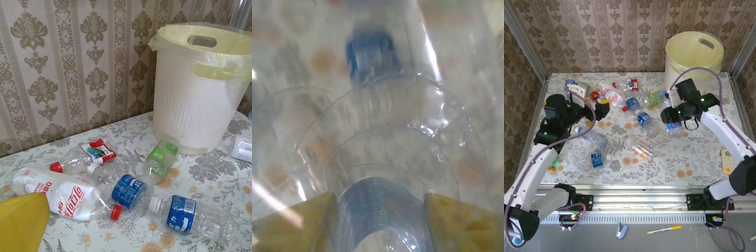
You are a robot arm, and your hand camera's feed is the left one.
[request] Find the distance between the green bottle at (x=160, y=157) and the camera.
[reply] 49.6 centimeters
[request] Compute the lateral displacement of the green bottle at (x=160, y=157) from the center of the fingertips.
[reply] Right by 3.1 centimeters
